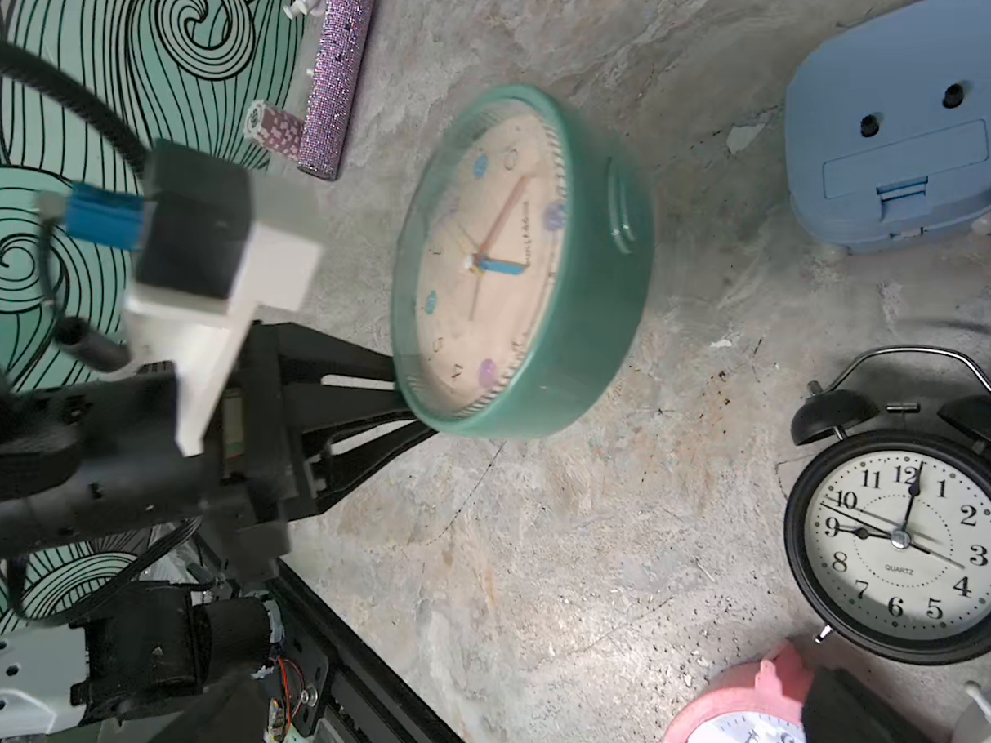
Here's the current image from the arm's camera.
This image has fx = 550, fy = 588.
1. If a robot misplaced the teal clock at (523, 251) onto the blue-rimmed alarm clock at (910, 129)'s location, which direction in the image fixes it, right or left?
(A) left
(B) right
(A)
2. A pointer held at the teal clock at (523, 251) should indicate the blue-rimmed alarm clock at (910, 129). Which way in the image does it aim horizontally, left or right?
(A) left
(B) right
(B)
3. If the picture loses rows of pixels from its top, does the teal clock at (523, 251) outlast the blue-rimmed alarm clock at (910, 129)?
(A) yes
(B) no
(A)
